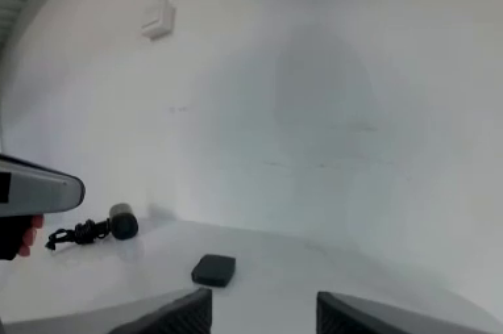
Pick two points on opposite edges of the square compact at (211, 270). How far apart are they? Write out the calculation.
Real size ≈ 7.4 cm
Endpoints: (192, 270), (235, 270)
Size in pixels = 235 - 192 = 43 px
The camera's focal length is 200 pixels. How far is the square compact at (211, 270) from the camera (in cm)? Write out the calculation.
Distance = focal length * real size / size in pixels = 200 * 7.4 / 43 = 34.4 cm
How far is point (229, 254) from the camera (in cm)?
40.7
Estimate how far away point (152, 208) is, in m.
0.59
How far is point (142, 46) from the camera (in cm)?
46.0
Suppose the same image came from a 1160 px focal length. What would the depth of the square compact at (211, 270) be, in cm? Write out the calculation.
Distance = focal length * real size / size in pixels = 1160 * 7.4 / 43 = 199.6 cm
